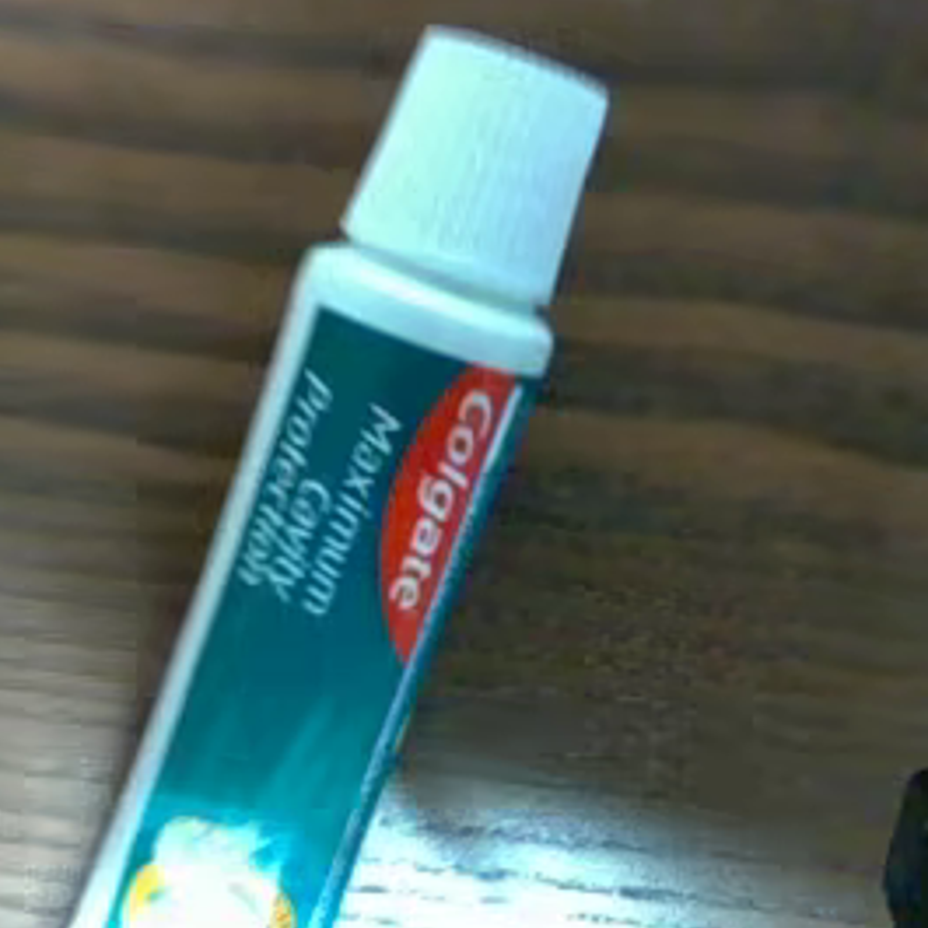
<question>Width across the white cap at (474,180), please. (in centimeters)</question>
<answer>1.6 cm</answer>
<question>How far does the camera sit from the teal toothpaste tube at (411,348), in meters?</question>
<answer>0.088 m</answer>
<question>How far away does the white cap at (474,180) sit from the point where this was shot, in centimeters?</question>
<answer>8.8 cm</answer>
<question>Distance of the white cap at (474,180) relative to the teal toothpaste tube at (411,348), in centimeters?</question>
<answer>1.4 cm</answer>
